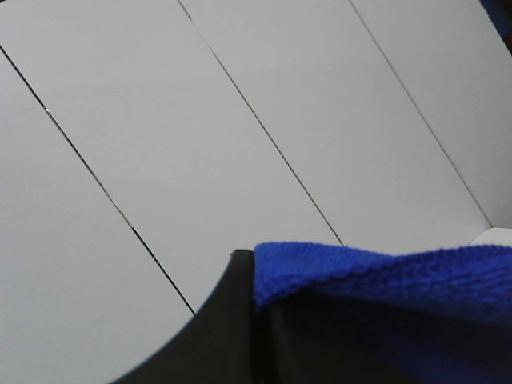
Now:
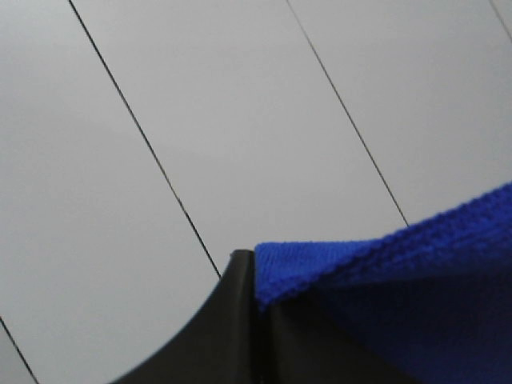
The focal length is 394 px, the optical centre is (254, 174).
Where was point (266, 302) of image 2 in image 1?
on the gripper
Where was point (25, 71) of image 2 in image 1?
out of view
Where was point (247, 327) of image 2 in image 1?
on the gripper
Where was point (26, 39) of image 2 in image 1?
out of view
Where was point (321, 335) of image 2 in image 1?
on the gripper
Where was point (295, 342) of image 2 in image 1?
on the gripper
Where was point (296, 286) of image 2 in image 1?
on the gripper
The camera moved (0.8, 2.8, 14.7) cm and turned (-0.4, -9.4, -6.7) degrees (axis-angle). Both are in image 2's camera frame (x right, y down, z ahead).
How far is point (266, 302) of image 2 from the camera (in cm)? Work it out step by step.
In image 1: it moves with the camera, so can't triangulate
Depth ≈ 9.1 cm
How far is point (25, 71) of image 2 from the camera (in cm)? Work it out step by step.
In image 1: out of view, so can't triangulate
Depth ≈ 47.7 cm
